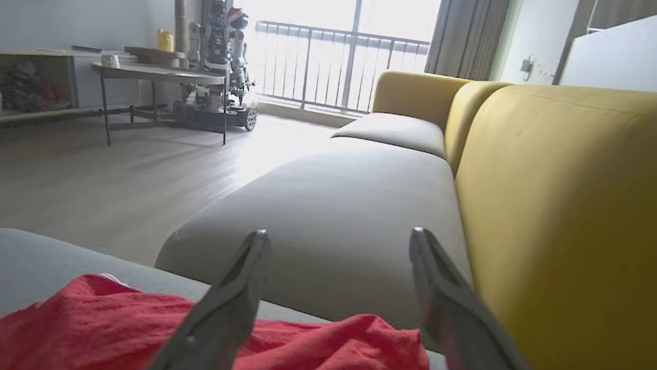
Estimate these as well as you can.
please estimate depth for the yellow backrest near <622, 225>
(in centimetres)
38.4 centimetres

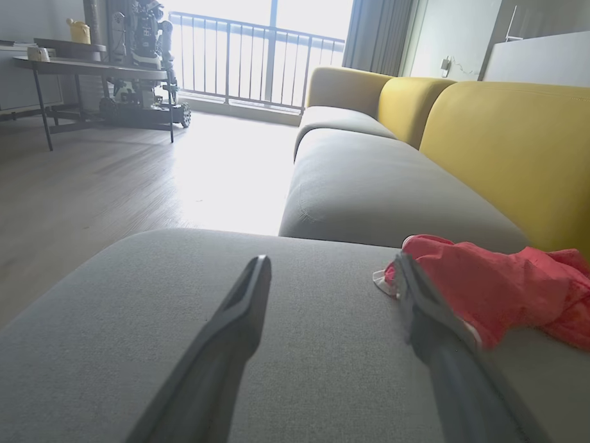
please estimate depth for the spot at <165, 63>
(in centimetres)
268.0 centimetres

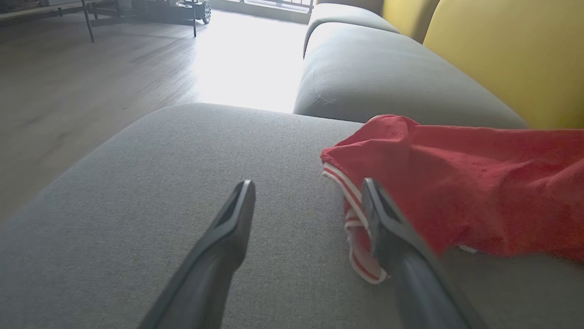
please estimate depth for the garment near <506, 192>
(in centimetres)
19.0 centimetres

